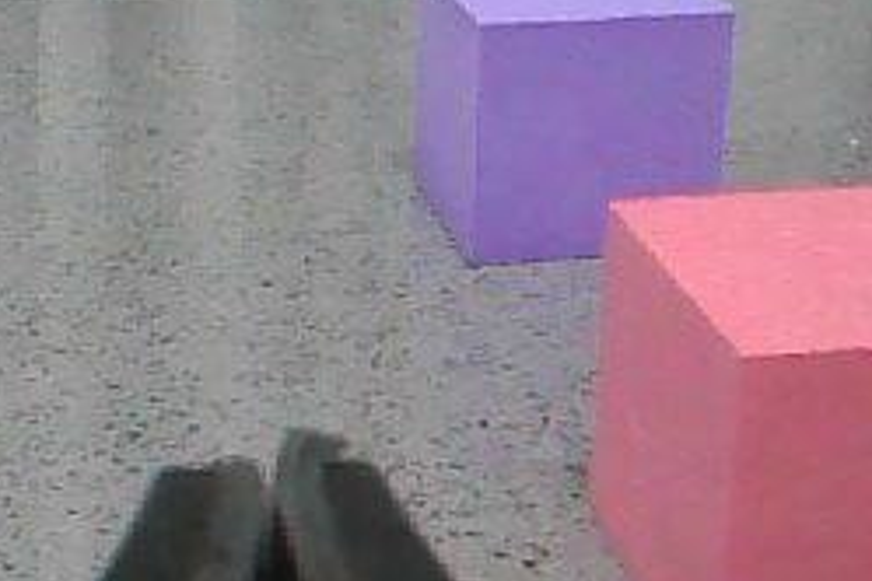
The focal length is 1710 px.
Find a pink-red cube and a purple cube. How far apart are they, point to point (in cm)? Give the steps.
Pink-red cube: at (870, 414), depth ≈ 23.6 cm
Purple cube: at (576, 78), depth ≈ 39.3 cm
Offset in the image plane ≈ 5.6 cm
Depth offset = 39.3 - 23.6 = 15.7 cm
Total distance = sqrt(offset in the image plane^2 + depth offset^2) = sqrt(5.6^2 + 15.7^2) = 16.7 cm
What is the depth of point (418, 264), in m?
0.41
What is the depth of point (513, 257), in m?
0.41
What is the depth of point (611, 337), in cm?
28.9
